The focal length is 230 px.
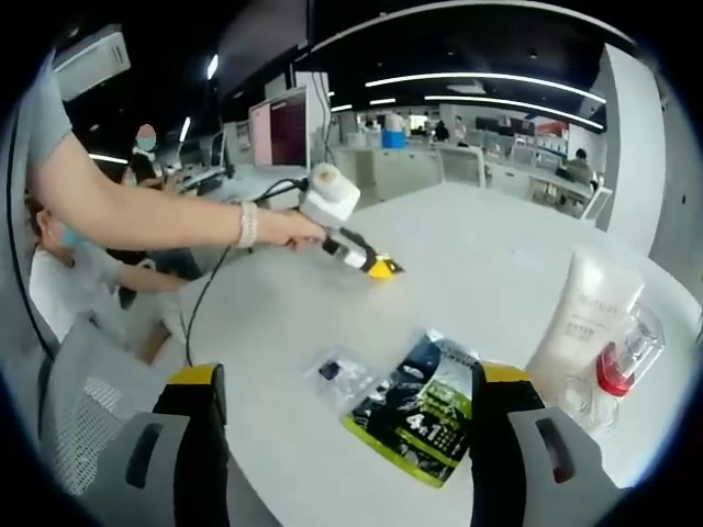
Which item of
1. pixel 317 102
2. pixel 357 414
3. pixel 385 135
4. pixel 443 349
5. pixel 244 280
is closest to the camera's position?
pixel 357 414

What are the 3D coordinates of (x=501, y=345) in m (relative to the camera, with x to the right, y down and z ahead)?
(0.197, 0.103, 0.239)

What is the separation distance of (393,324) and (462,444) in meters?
0.18

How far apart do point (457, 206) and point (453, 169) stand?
139.7 cm

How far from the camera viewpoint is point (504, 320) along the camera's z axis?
0.27m

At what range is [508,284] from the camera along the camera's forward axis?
33.5cm

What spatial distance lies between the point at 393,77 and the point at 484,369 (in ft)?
17.39

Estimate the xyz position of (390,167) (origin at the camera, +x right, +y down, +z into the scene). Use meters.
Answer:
(0.532, -1.204, 2.675)

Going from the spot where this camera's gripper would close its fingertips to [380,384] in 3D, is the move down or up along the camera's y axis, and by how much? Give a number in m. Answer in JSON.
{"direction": "down", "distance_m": 0.072}

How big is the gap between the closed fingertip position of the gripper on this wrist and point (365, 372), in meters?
0.13

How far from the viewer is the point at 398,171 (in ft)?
8.52

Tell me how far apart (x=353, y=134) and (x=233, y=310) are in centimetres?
339.6

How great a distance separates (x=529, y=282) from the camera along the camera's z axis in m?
0.33

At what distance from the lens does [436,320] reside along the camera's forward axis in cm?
29.6

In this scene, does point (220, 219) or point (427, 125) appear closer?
point (220, 219)

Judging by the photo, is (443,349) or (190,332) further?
(190,332)

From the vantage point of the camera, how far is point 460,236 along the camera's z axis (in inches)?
19.70

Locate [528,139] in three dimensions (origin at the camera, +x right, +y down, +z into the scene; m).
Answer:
(3.490, -2.404, 2.972)

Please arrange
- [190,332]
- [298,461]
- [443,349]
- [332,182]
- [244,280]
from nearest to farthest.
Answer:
[298,461] < [443,349] < [332,182] < [190,332] < [244,280]

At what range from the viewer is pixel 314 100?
3.64m

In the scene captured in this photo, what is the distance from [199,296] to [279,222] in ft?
0.81

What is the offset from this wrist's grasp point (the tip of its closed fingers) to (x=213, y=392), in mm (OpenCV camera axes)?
(-67, -2, -53)

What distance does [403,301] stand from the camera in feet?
1.10

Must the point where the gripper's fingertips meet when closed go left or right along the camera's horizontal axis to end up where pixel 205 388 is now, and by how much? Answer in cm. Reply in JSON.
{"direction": "left", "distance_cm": 7.1}

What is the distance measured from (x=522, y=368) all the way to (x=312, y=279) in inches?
13.96

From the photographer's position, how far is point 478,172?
61.64 inches
